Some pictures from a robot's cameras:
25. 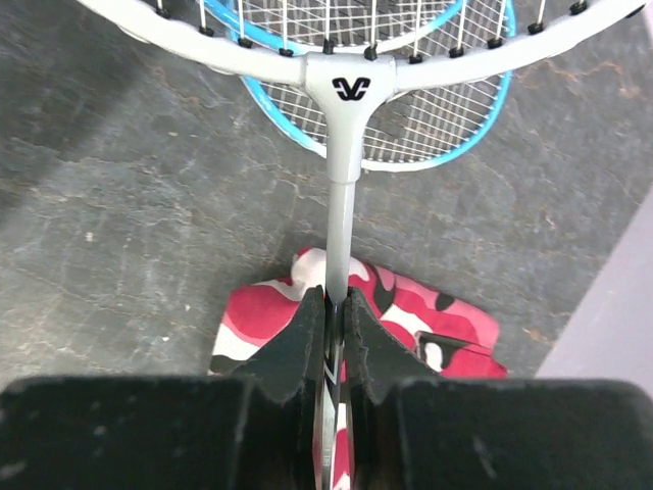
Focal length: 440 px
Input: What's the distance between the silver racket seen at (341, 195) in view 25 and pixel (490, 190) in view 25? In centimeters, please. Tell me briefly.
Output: 31.4 cm or so.
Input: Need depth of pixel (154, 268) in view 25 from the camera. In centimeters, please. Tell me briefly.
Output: Depth: 27.3 cm.
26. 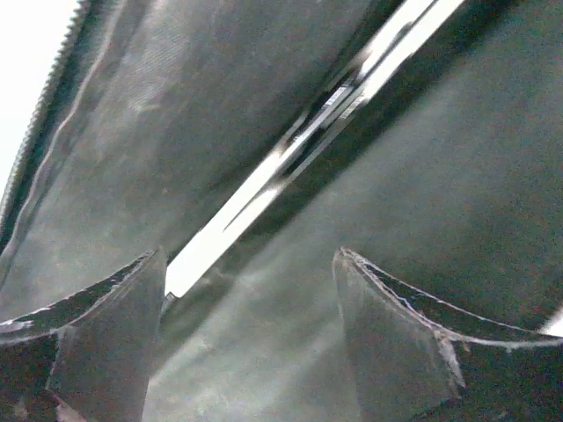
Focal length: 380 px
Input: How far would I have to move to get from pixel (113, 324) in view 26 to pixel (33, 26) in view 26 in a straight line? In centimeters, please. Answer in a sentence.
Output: They're about 25.9 cm apart.
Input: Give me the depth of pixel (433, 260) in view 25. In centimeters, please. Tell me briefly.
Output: Maybe 38.4 cm.
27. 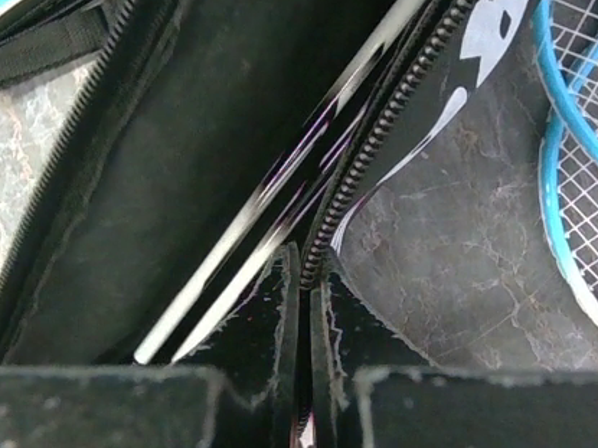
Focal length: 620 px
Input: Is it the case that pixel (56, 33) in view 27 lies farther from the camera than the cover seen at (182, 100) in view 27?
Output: Yep
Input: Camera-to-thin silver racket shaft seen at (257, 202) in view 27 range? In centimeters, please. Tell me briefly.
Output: 14.7 cm or so.
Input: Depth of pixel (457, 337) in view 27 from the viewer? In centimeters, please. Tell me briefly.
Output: Roughly 30.8 cm.
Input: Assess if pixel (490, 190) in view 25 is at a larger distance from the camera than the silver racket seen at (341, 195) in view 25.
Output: Yep
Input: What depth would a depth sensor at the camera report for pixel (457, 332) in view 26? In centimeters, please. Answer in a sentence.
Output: I'd estimate 7.0 cm.
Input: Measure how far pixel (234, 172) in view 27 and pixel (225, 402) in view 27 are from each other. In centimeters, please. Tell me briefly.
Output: Roughly 10.6 cm in a straight line.
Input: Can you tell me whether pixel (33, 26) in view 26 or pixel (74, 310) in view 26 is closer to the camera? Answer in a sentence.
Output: Pretty sure it's pixel (74, 310) in view 26.
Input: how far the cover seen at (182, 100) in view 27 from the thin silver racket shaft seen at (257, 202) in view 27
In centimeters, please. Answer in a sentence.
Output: I get 3.1 cm.
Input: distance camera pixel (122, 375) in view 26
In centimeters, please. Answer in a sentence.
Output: Its depth is about 9.6 cm.
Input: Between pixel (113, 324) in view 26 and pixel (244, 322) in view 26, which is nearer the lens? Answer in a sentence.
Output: Pixel (113, 324) in view 26 is in front.
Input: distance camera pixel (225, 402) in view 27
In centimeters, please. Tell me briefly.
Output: Approximately 3.9 cm.
